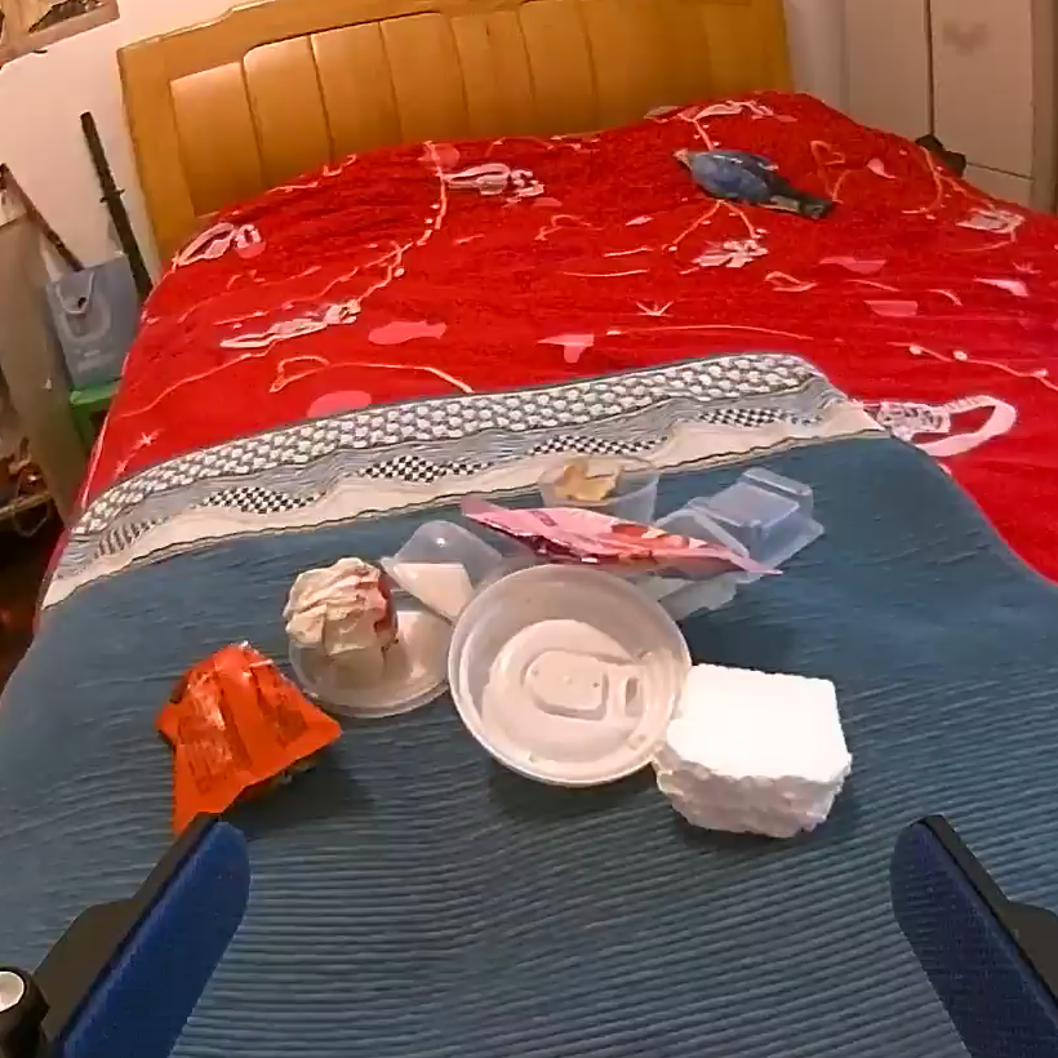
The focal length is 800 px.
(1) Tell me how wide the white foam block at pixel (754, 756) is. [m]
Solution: 0.064 meters
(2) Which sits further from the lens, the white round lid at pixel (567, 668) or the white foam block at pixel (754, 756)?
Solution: The white round lid
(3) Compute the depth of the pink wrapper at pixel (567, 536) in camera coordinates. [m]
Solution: 0.345 meters
